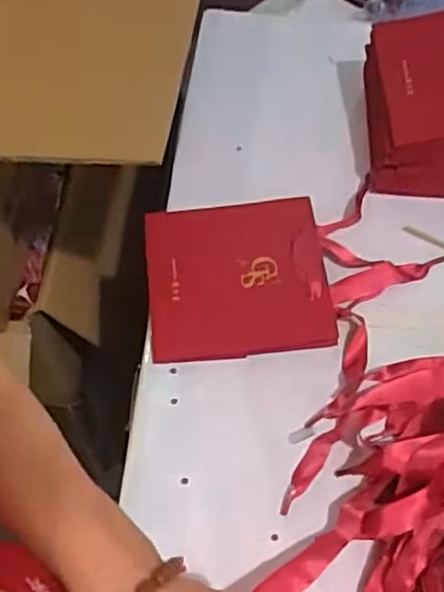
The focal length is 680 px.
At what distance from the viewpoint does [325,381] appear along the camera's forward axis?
0.498 meters

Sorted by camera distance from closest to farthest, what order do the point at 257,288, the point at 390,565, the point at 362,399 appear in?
the point at 390,565 < the point at 362,399 < the point at 257,288

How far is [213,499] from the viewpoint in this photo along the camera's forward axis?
1.490ft

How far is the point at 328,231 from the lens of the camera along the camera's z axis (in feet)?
1.878

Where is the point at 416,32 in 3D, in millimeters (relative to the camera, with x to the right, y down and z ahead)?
(171, -229, 625)

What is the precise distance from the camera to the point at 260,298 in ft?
1.753

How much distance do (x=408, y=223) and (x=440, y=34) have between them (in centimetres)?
16.5

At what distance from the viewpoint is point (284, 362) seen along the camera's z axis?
51.0cm

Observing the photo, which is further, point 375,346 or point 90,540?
point 375,346

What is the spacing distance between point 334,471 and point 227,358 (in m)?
0.119

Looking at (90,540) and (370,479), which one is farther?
(370,479)

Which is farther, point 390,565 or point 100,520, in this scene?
point 390,565

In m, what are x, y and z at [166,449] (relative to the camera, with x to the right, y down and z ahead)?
(-0.040, 0.110, 0.476)

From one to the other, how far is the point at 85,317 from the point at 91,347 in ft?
0.118

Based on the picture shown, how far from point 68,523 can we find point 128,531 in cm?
3.0

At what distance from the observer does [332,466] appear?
1.500 ft

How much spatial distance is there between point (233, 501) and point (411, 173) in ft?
1.067

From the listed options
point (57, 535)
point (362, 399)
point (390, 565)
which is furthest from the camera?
point (362, 399)

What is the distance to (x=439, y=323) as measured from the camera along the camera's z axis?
529 millimetres

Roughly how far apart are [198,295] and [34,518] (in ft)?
0.874

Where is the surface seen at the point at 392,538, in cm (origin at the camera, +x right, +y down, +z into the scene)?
(10.8, 15.3, 41.0)

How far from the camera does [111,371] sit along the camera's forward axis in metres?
0.808

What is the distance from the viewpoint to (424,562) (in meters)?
0.388
